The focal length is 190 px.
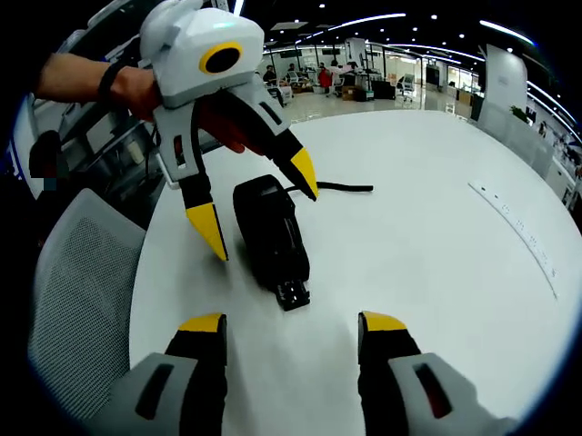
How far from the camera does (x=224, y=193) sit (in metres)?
0.308

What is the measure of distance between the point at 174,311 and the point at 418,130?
0.648m

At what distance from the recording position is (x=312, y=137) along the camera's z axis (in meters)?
0.415

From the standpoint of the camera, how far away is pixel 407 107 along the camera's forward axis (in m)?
3.125

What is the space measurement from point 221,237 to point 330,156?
268mm

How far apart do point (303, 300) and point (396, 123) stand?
54.1 centimetres

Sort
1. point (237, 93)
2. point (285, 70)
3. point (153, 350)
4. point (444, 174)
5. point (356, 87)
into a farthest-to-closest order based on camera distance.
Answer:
point (285, 70), point (356, 87), point (444, 174), point (153, 350), point (237, 93)

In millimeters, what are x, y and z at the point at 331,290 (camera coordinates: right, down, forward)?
(34, 61, 168)

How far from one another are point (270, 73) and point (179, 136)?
19.145 feet

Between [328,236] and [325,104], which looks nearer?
[328,236]

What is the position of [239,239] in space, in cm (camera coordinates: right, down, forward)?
(-6.8, 1.9, 23.0)

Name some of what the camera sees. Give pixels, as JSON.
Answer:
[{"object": "mesh chair", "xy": [77, 282]}]

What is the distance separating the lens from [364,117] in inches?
19.49

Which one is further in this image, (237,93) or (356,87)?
(356,87)

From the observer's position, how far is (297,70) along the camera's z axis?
426.6cm

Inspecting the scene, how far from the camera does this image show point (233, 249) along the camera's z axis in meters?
0.221

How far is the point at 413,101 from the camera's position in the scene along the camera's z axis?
134.75 inches

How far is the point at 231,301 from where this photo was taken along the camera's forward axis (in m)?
0.175
